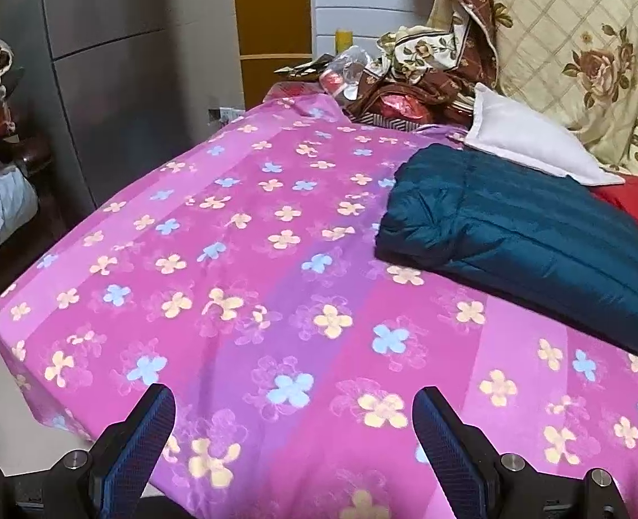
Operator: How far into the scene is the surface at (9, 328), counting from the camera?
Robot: 28.1 cm
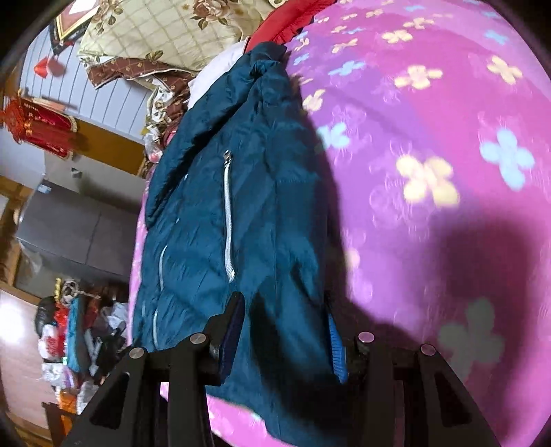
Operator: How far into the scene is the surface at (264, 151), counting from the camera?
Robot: 18.5 cm
